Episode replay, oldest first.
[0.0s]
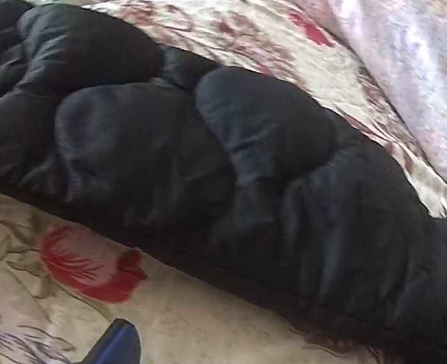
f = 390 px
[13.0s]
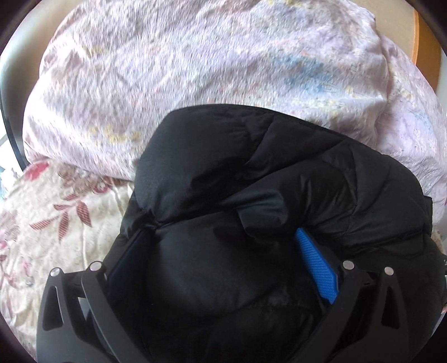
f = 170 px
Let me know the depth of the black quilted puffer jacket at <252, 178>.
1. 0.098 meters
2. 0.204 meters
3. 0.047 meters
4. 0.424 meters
1
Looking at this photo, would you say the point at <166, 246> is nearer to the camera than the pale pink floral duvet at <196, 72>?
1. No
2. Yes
2
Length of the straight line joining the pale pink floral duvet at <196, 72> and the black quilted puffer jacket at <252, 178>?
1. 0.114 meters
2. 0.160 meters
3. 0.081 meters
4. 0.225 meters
1
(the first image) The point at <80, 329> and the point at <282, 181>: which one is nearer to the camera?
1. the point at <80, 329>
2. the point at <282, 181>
1
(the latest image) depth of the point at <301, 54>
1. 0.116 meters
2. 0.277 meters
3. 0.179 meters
1
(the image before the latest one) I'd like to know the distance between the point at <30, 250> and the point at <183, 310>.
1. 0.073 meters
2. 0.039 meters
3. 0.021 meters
1
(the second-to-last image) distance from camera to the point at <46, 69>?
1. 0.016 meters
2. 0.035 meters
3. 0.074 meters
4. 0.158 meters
4
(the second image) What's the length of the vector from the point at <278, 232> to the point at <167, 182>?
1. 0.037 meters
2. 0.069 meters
2
